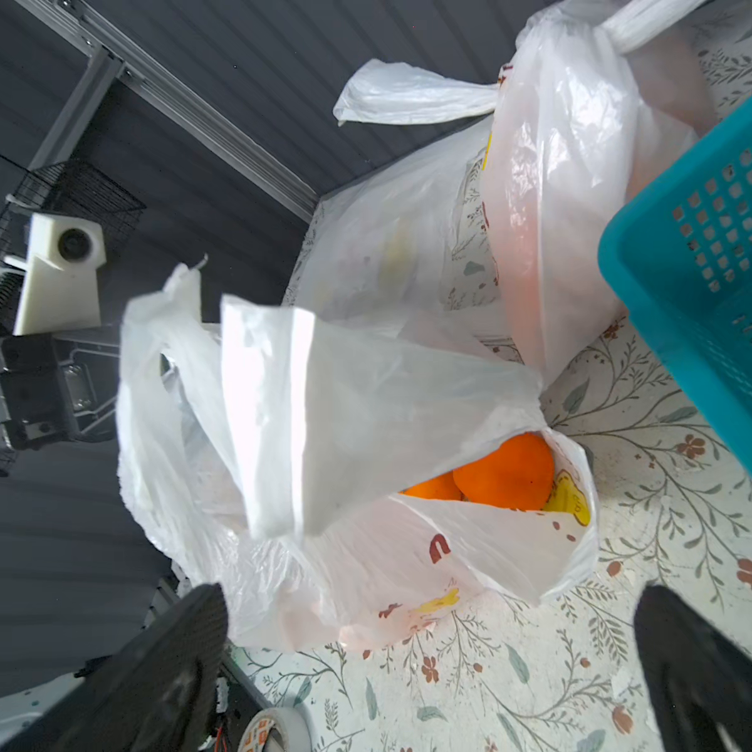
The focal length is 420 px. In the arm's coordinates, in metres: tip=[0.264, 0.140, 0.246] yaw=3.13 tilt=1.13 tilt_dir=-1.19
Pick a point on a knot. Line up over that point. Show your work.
Knot: at (576, 31)
Spot straight below the gripper: (680, 627)
Gap right in the image ≈ 0.054 m (as if seen from straight overhead; perspective puts the point's pixel left of the landing spot)
Gap up in the image ≈ 0.288 m
Image right, in the arm's axes = (cos(yaw), sin(yaw)) = (cos(3.13), sin(3.13)) = (-1.000, 0.012)
Image up, in the arm's axes = (-sin(yaw), cos(yaw)) = (-0.012, -1.000)
Move = gap right × image right + gap up × image up = 0.054 × (-1.000, 0.012) + 0.288 × (-0.012, -1.000) = (-0.057, -0.287) m
Target = tip + move = (0.264, 0.140) + (-0.057, -0.287) = (0.207, -0.147) m
Length of the move = √((-0.057)² + (-0.287)²) = 0.293 m
Lined up before the move (within 0.02 m)? 0.293 ≥ 0.02, so no
